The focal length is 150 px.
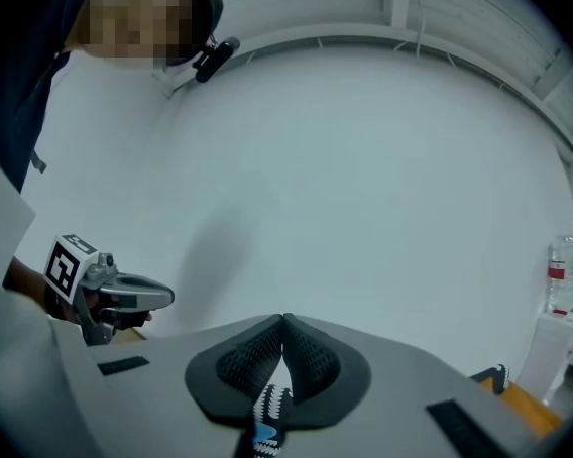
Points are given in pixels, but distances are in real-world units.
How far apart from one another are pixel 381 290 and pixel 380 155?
0.533 m

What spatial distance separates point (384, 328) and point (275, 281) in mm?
435

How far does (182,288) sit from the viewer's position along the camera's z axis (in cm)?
66.6

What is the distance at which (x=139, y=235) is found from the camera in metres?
0.830

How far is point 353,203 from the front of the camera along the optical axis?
55.2cm

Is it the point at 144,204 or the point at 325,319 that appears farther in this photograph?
the point at 144,204

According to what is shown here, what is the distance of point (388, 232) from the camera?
0.499 m

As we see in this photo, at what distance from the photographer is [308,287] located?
52.9cm

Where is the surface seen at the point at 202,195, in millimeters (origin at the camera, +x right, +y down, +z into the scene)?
(-440, -181, 737)

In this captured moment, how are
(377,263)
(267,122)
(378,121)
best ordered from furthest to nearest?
(267,122)
(378,121)
(377,263)

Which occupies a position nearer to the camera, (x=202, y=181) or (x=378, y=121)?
(x=378, y=121)

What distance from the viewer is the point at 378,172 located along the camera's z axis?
21.71 inches

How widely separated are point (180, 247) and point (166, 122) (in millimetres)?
1274

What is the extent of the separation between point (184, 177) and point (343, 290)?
3.364 feet

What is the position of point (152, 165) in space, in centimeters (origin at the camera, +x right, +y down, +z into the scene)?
(-106.2, -51.9, 94.8)

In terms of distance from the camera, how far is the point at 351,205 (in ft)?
1.811

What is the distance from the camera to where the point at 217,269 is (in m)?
0.633

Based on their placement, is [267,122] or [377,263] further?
[267,122]

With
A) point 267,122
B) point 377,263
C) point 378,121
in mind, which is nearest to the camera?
point 377,263

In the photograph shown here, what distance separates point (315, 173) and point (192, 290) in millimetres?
788

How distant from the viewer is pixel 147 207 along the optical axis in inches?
33.80

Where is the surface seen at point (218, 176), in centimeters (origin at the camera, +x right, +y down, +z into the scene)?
(-35.0, -27.7, 73.6)

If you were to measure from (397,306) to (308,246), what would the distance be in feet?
1.286
